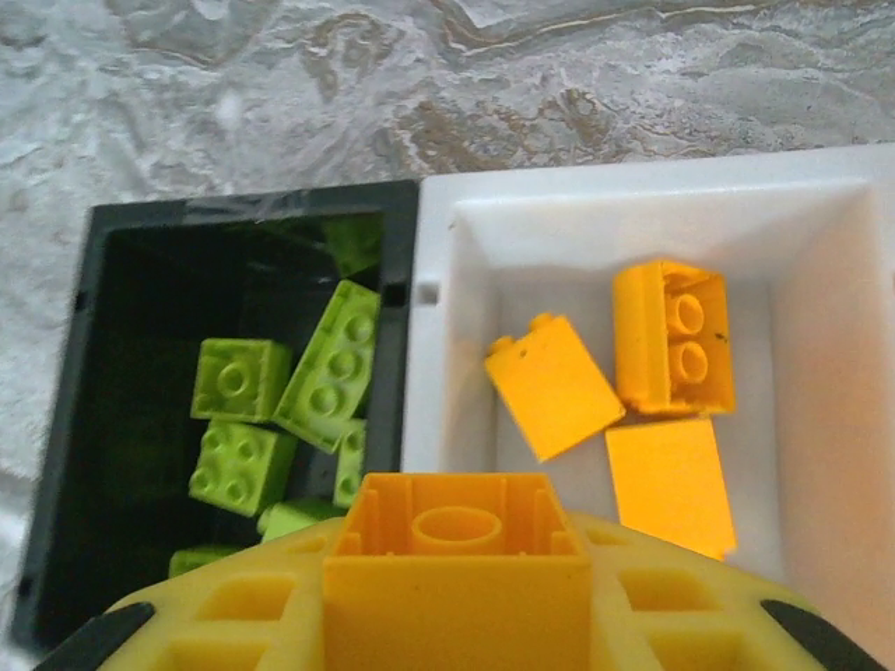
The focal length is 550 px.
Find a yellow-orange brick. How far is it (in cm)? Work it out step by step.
Position in the image: (453, 566)
Edges: (323, 572), (589, 572)
Span in pixels = 589 − 323 = 266 px
Real span ≈ 3.1 cm
Depth = focal length × real span ÷ span in pixels = 550 × 3.1 ÷ 266 = 6.4 cm
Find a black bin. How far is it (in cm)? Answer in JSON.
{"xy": [84, 420], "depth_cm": 17.6}
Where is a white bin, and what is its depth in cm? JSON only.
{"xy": [825, 278], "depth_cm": 14.8}
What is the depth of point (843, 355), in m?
0.138
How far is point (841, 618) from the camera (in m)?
0.140
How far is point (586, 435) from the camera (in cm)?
17.3
